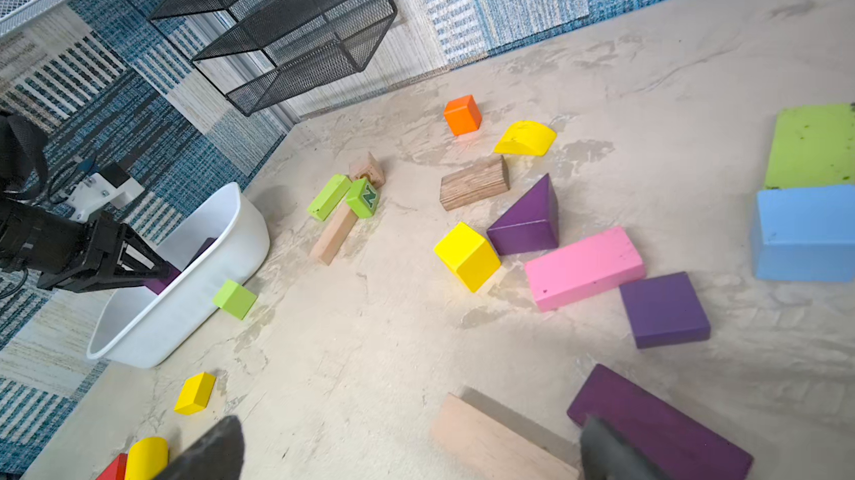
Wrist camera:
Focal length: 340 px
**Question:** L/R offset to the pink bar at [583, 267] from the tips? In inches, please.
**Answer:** right by 3.9

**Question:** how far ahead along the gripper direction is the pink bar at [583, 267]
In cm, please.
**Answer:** 11.4

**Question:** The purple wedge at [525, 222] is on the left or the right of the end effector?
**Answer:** right

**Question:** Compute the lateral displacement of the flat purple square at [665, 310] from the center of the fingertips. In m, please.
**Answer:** right by 0.122

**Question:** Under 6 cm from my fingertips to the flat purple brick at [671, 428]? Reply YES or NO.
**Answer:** NO.

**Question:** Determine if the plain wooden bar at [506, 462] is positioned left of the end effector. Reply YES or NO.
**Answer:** NO.

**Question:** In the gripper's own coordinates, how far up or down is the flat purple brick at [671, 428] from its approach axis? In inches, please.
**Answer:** down by 1.6

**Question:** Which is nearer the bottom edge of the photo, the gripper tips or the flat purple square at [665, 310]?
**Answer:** The gripper tips.

